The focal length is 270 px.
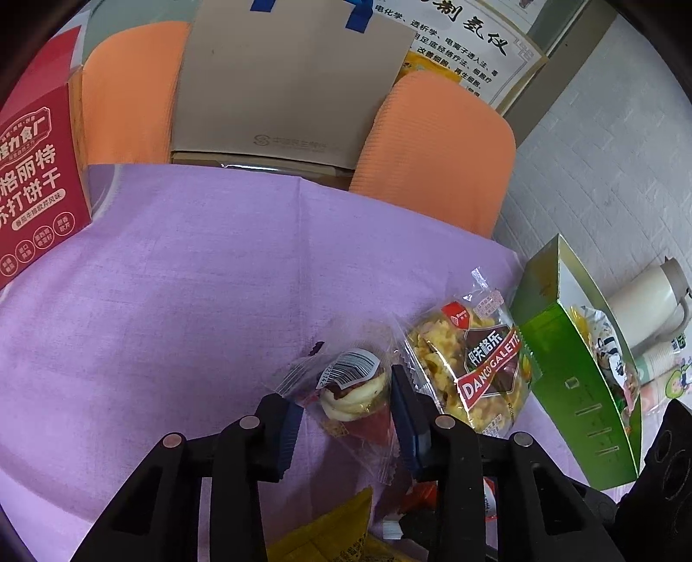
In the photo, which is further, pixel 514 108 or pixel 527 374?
pixel 514 108

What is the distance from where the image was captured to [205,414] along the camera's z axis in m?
0.10

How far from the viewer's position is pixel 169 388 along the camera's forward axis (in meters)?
0.10

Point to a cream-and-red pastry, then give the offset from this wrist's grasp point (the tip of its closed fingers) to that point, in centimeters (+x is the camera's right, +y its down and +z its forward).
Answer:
(352, 391), offset (0.2, 0.0, -2.9)

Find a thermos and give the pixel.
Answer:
(649, 302)

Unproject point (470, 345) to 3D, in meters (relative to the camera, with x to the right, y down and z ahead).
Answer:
(0.073, 0.025, 0.145)

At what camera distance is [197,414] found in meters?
0.10

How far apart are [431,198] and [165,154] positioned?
0.57m

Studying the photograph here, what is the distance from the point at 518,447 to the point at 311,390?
0.08m

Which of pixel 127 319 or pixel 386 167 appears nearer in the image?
pixel 127 319

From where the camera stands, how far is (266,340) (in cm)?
13.2

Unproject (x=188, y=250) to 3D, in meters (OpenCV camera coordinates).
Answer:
(-0.096, -0.032, 0.139)

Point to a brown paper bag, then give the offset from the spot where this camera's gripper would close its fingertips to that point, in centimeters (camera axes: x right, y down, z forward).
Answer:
(282,87), offset (-12.1, -43.9, 23.5)

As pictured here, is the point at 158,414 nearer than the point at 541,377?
Yes

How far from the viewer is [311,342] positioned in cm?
14.1

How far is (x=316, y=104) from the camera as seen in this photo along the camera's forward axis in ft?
1.35

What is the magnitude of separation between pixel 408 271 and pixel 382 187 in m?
0.31

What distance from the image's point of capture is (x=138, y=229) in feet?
0.43

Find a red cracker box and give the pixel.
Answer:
(35, 182)

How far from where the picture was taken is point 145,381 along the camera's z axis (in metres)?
0.10

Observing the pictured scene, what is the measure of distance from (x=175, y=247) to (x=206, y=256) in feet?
0.07
